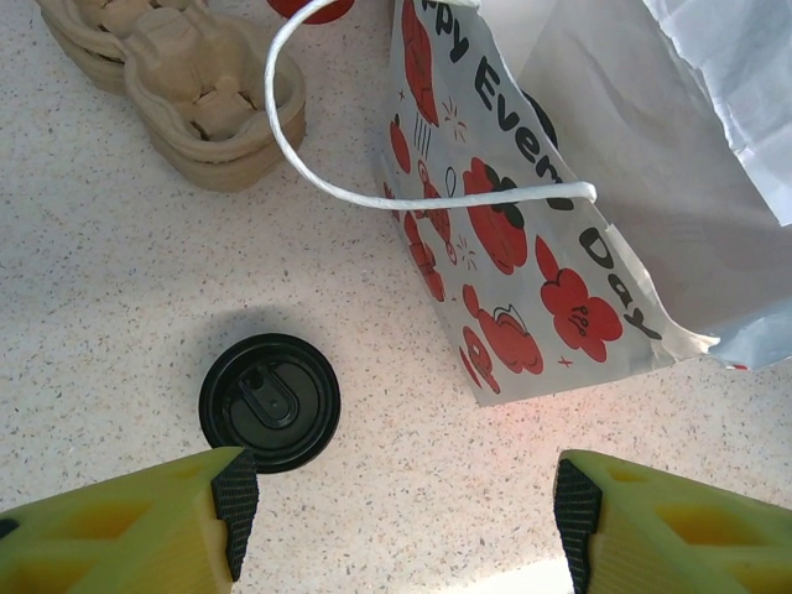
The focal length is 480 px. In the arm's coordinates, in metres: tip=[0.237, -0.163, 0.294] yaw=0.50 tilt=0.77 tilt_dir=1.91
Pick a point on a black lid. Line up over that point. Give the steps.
Black lid: at (270, 395)
Where the gripper would land: (343, 447)
Error right in the picture ≈ -0.052 m
Error up in the picture ≈ 0.034 m
Picture right, in the arm's axes = (cos(yaw), sin(yaw)) = (cos(0.50), sin(0.50)) = (0.878, 0.479)
Picture up, in the arm's axes = (-sin(yaw), cos(yaw)) = (-0.479, 0.878)
Move = error right × picture right + error up × picture up = -0.052 × (0.878, 0.479) + 0.034 × (-0.479, 0.878) = (-0.062, 0.005) m
Goal = tip + move = (0.237, -0.163) + (-0.062, 0.005) = (0.175, -0.158) m
Length of the move = √((-0.062)² + 0.005²) = 0.062 m
Lined up before moving (within 0.02 m)? 0.062 ≥ 0.02, so no
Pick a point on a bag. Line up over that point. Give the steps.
Bag: at (546, 297)
Where the gripper would land: (343, 447)
Error right in the picture ≈ 0.077 m
Error up in the picture ≈ 0.065 m
Picture right, in the arm's axes = (cos(yaw), sin(yaw)) = (cos(0.50), sin(0.50)) = (0.878, 0.479)
Picture up, in the arm's axes = (-sin(yaw), cos(yaw)) = (-0.479, 0.878)
Move = error right × picture right + error up × picture up = 0.077 × (0.878, 0.479) + 0.065 × (-0.479, 0.878) = (0.036, 0.094) m
Goal = tip + move = (0.237, -0.163) + (0.036, 0.094) = (0.273, -0.069) m
Length of the move = √(0.036² + 0.094²) = 0.101 m
Lined up before moving (within 0.02 m)? 0.101 ≥ 0.02, so no
